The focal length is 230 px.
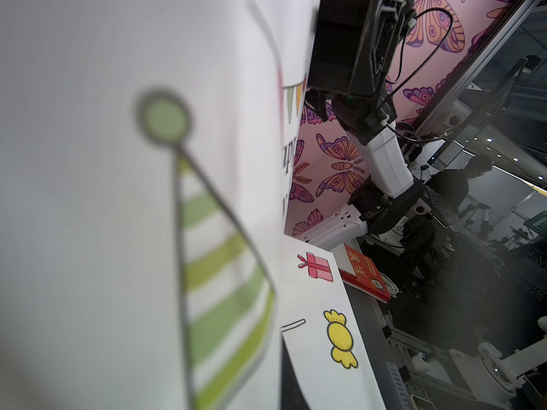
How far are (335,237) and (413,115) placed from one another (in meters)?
0.414

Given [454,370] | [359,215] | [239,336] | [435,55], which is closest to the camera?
[239,336]

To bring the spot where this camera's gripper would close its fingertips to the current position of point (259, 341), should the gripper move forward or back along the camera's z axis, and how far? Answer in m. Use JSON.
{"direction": "back", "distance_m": 0.017}

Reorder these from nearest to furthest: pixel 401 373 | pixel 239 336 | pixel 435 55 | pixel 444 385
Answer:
pixel 239 336
pixel 435 55
pixel 401 373
pixel 444 385

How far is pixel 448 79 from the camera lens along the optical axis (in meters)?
0.607

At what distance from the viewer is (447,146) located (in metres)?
0.518

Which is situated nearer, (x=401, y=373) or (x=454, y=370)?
(x=401, y=373)

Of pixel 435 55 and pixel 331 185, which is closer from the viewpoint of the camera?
pixel 435 55

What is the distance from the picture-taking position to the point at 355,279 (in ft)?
2.700

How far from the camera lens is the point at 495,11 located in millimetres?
541

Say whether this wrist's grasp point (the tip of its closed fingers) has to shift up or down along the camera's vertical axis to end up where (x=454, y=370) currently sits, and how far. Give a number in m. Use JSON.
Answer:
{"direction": "down", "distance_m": 0.447}

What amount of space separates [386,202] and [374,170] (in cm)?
9.6

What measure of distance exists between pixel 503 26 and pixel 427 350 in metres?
0.851

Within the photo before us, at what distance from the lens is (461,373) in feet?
2.523

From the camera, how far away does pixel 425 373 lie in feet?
2.312

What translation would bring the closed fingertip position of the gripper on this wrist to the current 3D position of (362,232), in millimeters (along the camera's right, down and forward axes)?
(196, 8, 414)

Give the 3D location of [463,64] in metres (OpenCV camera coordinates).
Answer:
(0.473, -0.329, 0.587)

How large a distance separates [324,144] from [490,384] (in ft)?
2.718

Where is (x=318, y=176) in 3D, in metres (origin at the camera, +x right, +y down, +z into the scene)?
(0.142, -0.088, 0.754)

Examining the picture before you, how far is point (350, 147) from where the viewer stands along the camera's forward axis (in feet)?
2.312

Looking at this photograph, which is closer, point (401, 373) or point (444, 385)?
point (401, 373)

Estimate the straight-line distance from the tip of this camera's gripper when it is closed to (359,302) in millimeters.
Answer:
800

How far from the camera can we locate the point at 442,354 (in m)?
0.801

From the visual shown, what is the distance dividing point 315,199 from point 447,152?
14.76 inches

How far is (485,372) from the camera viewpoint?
733mm

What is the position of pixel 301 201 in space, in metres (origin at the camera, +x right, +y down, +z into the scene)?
(0.092, -0.011, 0.801)

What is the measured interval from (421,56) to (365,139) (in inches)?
16.20
